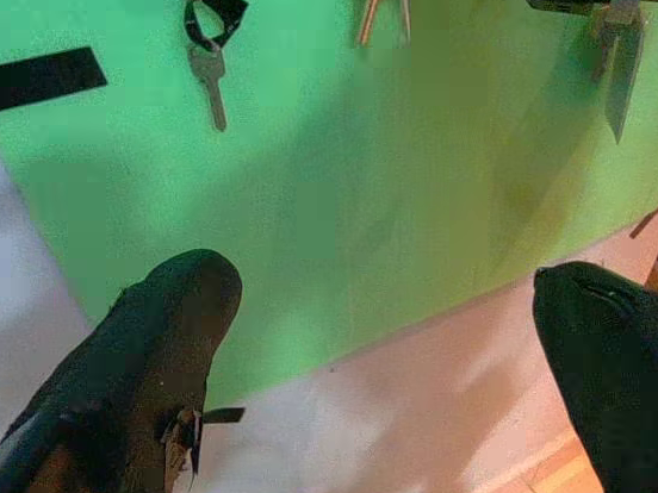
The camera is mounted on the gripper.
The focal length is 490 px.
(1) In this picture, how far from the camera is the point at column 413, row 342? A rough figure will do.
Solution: Roughly 442 millimeters.
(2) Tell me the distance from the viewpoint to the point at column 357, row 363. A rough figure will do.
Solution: About 420 millimeters from the camera.
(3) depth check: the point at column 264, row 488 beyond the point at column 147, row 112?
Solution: yep
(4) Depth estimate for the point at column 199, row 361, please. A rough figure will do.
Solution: About 82 millimeters.
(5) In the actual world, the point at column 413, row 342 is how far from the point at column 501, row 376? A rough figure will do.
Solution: Roughly 199 millimeters in a straight line.
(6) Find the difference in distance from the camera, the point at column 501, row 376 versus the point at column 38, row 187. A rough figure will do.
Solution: 353 millimeters behind.
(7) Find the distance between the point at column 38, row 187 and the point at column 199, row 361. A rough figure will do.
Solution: About 186 millimeters apart.
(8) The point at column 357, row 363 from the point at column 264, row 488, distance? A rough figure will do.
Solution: Somewhere around 164 millimeters.
